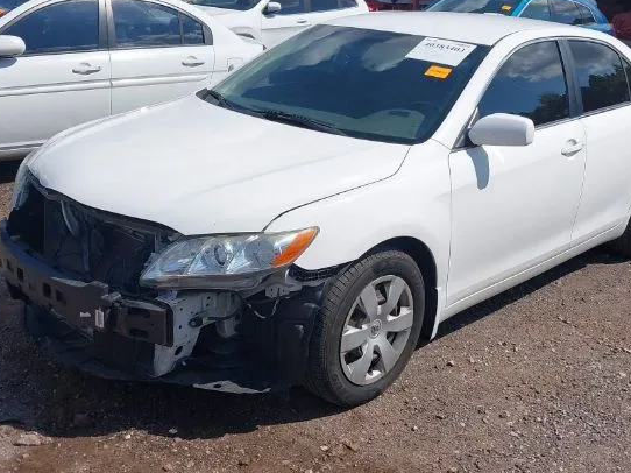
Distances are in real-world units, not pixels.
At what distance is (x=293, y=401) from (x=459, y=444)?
0.76 m

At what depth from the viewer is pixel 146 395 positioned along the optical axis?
12.5 feet

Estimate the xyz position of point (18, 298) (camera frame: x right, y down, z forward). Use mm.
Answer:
(-1396, 291, 3996)

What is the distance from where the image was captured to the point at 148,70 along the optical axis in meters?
7.28

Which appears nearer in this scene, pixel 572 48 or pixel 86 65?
pixel 572 48

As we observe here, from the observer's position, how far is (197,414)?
3.69 metres

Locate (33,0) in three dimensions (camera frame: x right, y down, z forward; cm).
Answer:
(-231, -193, 686)

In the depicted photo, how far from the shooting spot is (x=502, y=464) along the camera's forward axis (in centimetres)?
346

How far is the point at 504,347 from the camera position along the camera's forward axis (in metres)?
4.51

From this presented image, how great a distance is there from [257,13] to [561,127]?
8.86 metres

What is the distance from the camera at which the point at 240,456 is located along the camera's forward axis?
134 inches

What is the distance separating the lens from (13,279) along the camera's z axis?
3795mm

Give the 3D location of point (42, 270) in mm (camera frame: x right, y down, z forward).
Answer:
(-1139, 142, 3546)

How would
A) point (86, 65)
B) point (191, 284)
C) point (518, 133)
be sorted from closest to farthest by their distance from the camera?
point (191, 284) → point (518, 133) → point (86, 65)

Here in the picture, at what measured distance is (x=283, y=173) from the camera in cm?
360

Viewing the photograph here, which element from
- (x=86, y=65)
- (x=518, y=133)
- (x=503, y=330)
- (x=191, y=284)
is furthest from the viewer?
(x=86, y=65)

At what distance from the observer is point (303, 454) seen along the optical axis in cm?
344

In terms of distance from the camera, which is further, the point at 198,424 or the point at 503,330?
the point at 503,330

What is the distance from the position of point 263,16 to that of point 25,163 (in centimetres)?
918

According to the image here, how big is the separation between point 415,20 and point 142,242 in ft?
7.95

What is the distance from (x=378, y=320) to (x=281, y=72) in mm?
1737

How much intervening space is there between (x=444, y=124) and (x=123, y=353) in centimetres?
183

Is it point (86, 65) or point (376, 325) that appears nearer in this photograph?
point (376, 325)
